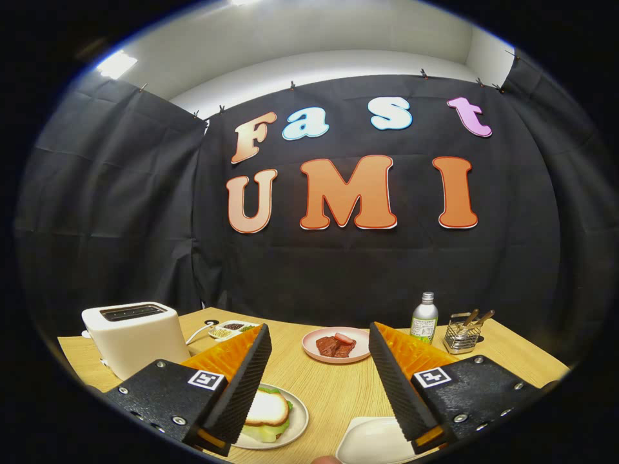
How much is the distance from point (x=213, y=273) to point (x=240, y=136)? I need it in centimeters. 93.1 cm
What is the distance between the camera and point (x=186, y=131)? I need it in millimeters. 1116 mm
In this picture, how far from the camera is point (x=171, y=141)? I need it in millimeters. 1036 mm
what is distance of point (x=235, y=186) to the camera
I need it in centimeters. 105.8 cm
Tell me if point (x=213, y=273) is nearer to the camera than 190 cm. yes
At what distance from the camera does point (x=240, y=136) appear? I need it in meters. 1.088 m
